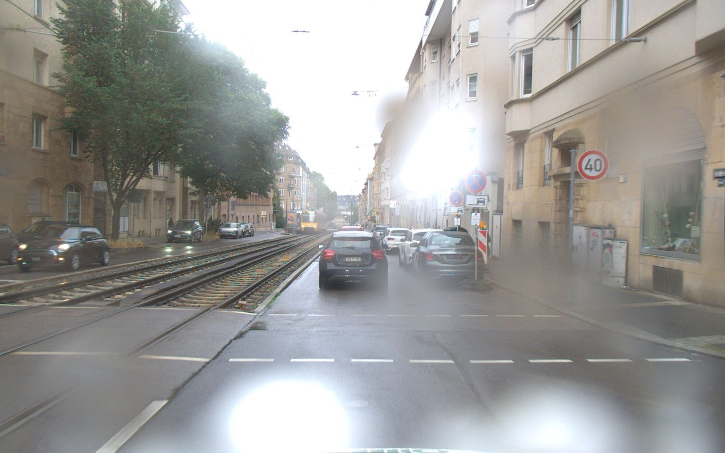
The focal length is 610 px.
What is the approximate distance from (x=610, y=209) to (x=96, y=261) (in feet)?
54.8

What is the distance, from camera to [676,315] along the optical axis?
33.1 feet

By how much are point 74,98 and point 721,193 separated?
28811mm

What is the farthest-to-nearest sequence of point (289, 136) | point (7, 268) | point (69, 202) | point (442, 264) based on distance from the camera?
point (289, 136)
point (69, 202)
point (7, 268)
point (442, 264)

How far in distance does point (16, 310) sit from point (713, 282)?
12.2 meters

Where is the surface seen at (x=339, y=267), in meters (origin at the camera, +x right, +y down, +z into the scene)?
(-0.70, 1.02, 14.80)

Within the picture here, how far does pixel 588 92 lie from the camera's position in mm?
17290

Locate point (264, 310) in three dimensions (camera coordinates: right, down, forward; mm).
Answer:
(-1913, 1548, 11244)

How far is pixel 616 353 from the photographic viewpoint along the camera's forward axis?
7556 mm

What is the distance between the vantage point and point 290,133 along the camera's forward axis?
2166 inches

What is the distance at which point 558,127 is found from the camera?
19.9 metres

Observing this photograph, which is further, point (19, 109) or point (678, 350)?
point (19, 109)

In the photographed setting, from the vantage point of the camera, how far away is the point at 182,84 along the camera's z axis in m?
31.0

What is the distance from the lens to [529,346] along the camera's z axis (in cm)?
799

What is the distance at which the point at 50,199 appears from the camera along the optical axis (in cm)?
3318

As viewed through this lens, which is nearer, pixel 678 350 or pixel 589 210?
pixel 678 350

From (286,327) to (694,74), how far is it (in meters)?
9.18

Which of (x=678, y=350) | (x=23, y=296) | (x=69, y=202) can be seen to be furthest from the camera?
(x=69, y=202)

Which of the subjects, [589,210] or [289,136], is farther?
[289,136]

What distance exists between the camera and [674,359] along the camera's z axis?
7.18 meters

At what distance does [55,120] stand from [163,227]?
2047 cm

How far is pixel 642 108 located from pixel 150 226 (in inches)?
1700

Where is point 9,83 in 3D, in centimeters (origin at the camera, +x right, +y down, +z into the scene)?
(-1694, -628, 2877)
